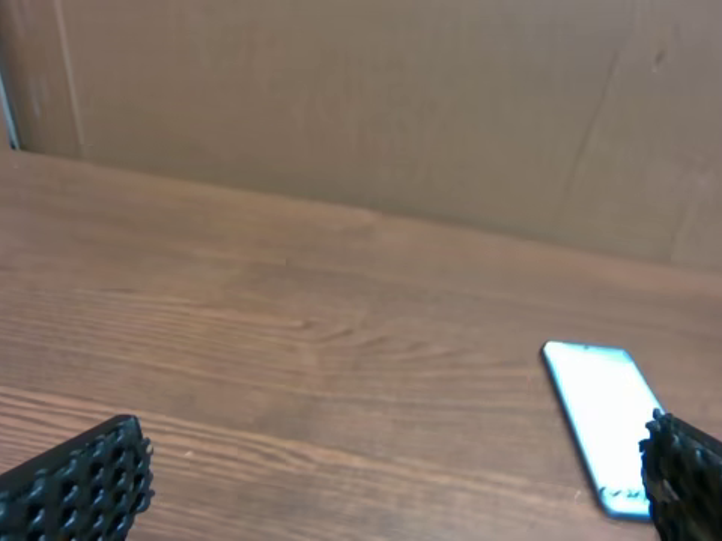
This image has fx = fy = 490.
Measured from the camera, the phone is 14.2 inches away.
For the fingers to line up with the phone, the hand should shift 6.6 inches to the right.
